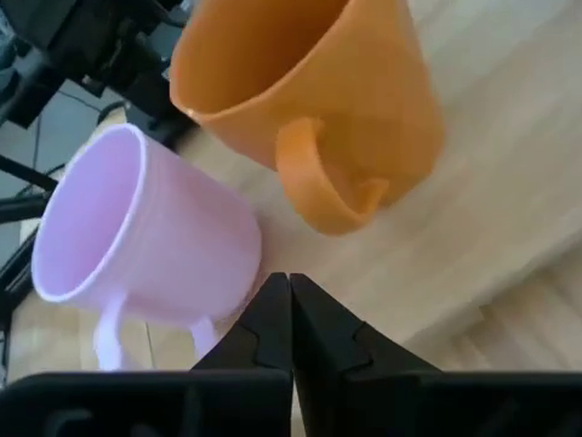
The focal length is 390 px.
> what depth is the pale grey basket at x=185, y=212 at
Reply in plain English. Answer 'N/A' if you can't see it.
N/A
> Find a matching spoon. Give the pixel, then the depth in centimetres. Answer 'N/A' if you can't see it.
N/A
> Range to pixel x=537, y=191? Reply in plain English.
About 16.0cm from the camera.
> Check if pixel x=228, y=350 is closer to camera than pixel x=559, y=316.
Yes
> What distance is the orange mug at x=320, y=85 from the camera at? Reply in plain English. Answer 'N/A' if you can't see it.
The camera is 12.2cm from the orange mug at x=320, y=85.
